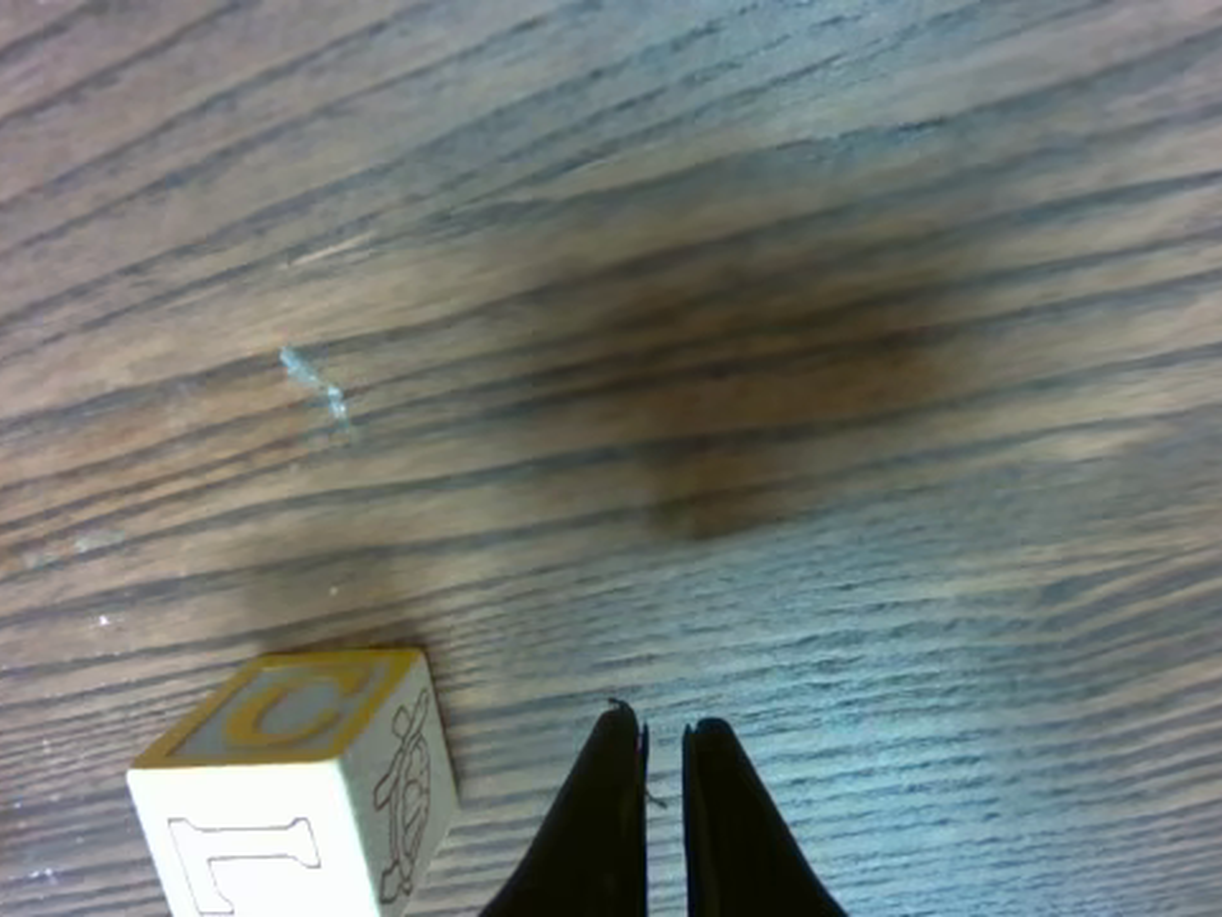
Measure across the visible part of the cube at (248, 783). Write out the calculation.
Real size: about 4.5 cm
Edge pixels: (131, 783), (454, 783)
Size in pixels = 454 - 131 = 323 px
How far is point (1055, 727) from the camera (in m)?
0.126
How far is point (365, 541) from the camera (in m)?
0.127
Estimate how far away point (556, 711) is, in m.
0.133
